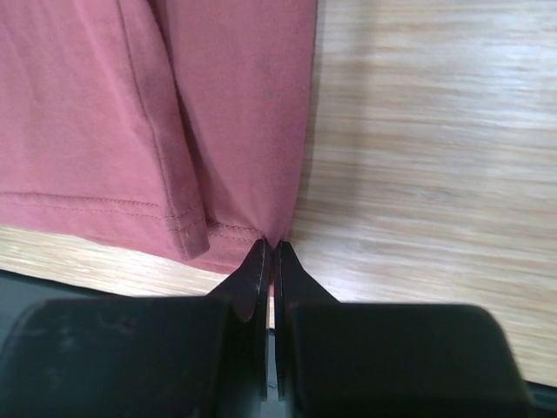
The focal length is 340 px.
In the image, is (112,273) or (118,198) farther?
(112,273)

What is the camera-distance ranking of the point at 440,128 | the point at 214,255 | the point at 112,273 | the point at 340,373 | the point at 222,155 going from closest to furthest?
the point at 340,373 → the point at 440,128 → the point at 222,155 → the point at 214,255 → the point at 112,273

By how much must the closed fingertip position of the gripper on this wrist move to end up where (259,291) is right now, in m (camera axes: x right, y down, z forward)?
(-0.002, 0.004, -0.060)

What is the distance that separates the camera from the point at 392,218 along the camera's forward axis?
0.435ft

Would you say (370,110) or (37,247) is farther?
(37,247)

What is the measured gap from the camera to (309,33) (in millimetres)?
104

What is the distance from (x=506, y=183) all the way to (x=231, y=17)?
0.105m

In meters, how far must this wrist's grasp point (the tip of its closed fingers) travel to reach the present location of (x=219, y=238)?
0.024

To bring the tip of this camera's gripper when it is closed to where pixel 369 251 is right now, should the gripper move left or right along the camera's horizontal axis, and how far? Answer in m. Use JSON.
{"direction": "right", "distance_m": 0.041}

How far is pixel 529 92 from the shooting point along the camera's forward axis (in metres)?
0.099

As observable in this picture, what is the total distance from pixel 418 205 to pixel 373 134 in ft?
0.107

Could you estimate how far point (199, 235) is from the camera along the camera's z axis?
14.7 centimetres

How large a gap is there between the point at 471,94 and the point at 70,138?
0.512 ft

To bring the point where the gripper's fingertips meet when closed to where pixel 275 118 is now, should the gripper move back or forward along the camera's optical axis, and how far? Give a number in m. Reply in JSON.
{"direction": "back", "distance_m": 0.031}

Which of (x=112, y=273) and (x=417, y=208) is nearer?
(x=417, y=208)

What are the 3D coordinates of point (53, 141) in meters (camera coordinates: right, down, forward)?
(-0.101, -0.030, 0.150)

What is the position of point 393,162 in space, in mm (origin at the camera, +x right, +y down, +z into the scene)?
(41, -16, 121)

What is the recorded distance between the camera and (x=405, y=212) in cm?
13.0

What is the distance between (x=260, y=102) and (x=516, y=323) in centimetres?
13.9

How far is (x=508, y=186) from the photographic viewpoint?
0.377 feet

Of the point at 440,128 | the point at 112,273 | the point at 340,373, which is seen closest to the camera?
the point at 340,373

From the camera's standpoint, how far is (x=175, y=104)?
12.6 cm

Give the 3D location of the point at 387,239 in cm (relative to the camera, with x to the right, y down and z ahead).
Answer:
(4.4, 1.2, 13.8)

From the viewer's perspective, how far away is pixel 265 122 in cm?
12.0

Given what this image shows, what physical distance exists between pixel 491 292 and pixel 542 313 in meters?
0.022

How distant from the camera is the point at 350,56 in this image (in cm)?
10.7

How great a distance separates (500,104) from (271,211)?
0.280 feet
